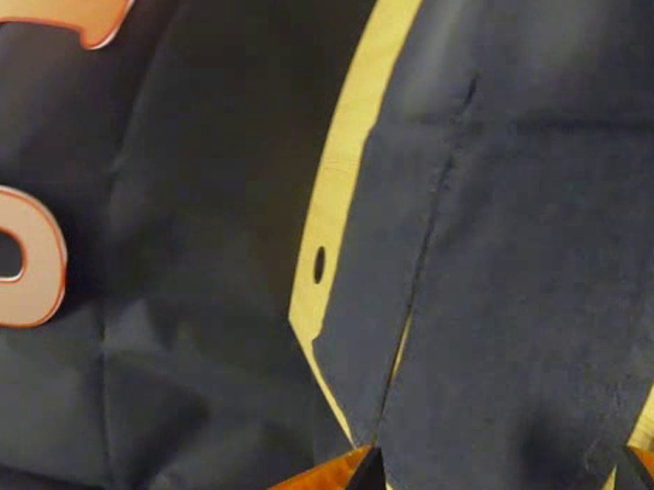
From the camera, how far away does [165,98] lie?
619 millimetres

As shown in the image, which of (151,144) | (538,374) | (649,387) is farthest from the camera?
(151,144)

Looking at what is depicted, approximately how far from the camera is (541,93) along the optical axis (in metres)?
0.242

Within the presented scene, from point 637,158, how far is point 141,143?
2.116ft

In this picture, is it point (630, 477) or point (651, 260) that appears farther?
point (651, 260)

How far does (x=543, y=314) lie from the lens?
0.214 meters

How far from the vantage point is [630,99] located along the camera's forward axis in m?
0.173

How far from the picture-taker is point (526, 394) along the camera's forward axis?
215 millimetres

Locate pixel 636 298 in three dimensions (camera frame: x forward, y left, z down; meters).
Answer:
(0.158, -0.130, 0.026)

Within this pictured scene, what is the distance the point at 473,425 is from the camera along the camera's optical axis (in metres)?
0.256

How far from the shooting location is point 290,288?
78.7 cm

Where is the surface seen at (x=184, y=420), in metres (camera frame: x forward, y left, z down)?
(0.726, 0.278, 0.332)

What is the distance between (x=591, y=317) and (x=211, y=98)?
0.626 meters

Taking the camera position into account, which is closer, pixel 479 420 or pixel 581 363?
pixel 581 363

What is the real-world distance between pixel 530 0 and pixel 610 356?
0.289 meters

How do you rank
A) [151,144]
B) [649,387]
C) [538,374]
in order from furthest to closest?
[151,144], [538,374], [649,387]

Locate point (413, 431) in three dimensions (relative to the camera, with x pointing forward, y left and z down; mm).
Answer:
(330, -60, 169)

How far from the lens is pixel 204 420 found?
0.738m

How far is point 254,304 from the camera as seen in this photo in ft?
2.522

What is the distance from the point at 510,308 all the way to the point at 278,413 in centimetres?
64.9

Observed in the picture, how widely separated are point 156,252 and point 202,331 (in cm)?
16.7

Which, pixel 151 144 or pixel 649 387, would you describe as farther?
pixel 151 144

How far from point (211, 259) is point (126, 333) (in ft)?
0.683
